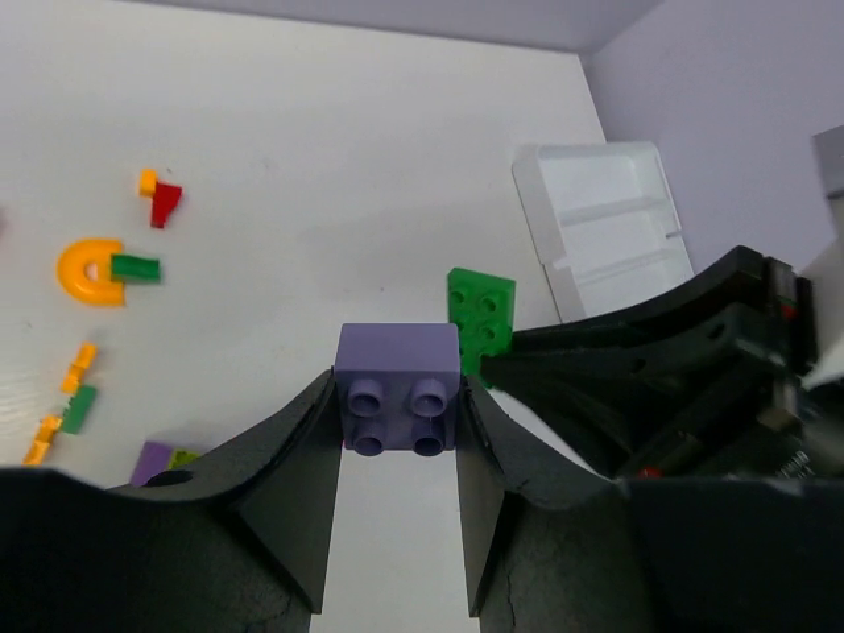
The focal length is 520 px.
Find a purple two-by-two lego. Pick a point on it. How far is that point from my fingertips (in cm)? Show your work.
Where the fingertips would meet: pixel (399, 381), depth ≈ 14.9 cm
Purple two-by-two lego: pixel (397, 383), depth ≈ 13.1 cm
Ahead = object depth - fingertip depth = 13.1 - 14.9 = -1.8 cm
Right of the fingertips ≈ 0.0 cm
Down from the fingertips ≈ -0.2 cm
Straight-line distance = √(ahead² + right² + down²) = √((-1.8)² + 0.0² + (-0.2)²) = 1.8 cm
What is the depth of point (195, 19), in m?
0.442
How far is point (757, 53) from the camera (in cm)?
62.0
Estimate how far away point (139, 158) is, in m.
0.396
